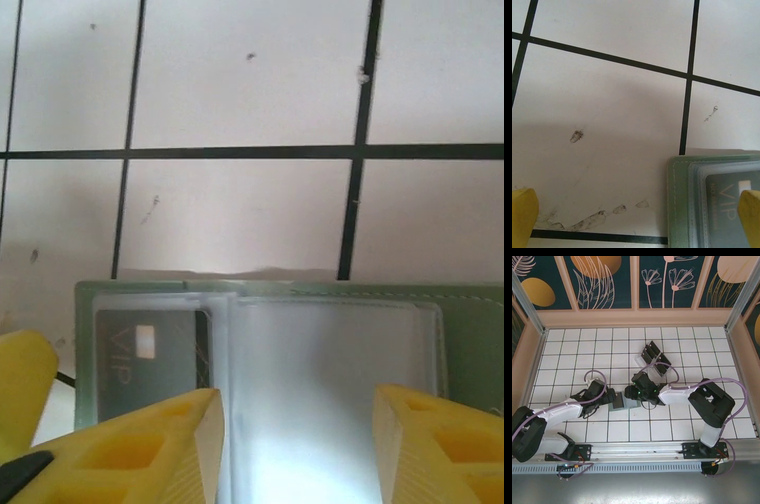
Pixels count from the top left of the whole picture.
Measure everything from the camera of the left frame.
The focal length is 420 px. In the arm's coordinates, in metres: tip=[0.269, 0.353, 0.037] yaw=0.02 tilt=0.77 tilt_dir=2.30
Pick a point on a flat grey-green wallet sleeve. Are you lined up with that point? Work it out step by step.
Flat grey-green wallet sleeve: pixel (477, 336)
Spot straight below the gripper: (344, 388)
Offset right in the picture: about 0.035 m
Offset up in the picture: about 0.015 m
Picture right, in the arm's axes = (cos(yaw), sin(yaw)) = (cos(0.02), sin(0.02)) = (1.000, 0.020)
Picture up, in the arm's axes = (-sin(yaw), cos(yaw)) = (-0.020, 1.000)
Move = offset right * picture right + offset up * picture up = 0.035 * (1.000, 0.020) + 0.015 * (-0.020, 1.000) = (0.035, 0.016) m
New position = tip + move = (0.269, 0.353) + (0.035, 0.016) = (0.304, 0.369) m
Length of the move = sqrt(0.035^2 + 0.016^2) = 0.038 m
Lined up (within 0.02 m)? 0.038 >= 0.02, so no
